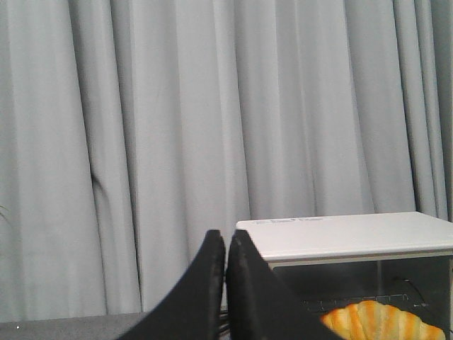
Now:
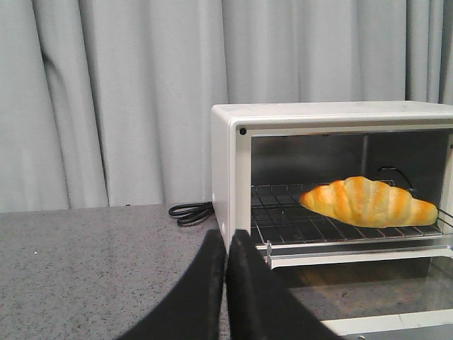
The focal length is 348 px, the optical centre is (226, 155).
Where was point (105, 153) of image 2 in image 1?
[140, 260]
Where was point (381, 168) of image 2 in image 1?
[395, 278]
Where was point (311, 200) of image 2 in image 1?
[329, 324]
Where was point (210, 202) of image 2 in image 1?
hidden
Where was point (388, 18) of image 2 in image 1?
[389, 131]
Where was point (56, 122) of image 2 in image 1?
[99, 233]
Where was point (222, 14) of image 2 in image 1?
[243, 135]
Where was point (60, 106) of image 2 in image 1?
[103, 219]
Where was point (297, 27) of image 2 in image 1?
[308, 142]
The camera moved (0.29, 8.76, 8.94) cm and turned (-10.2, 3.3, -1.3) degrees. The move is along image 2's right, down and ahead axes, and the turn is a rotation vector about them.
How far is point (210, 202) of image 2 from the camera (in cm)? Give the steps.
In image 1: hidden, so can't triangulate
Estimated depth ≈ 66.1 cm
